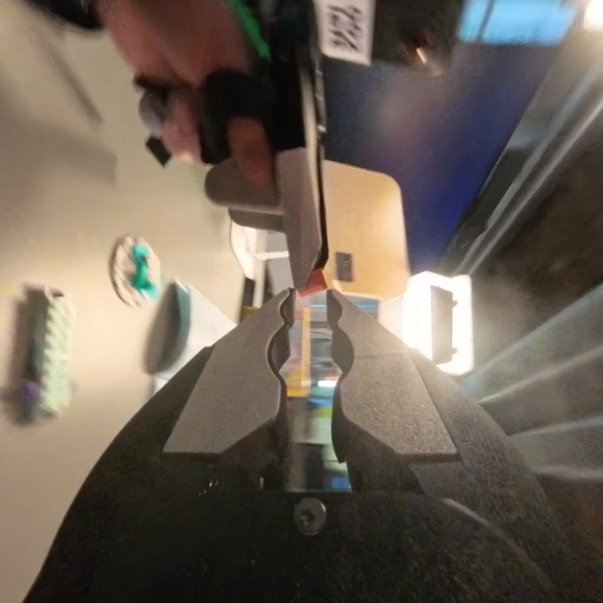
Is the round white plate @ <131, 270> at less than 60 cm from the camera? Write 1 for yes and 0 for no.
1

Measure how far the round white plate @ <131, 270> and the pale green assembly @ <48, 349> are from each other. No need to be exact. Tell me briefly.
Around 10 cm, point to point.

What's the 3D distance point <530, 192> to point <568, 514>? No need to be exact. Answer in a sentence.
I get 293 cm.

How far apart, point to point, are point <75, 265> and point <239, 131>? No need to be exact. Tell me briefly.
Looks like 16 cm.

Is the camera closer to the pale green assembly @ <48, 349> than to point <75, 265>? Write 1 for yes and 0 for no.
1

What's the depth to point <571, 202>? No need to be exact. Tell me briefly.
253 cm, roughly.

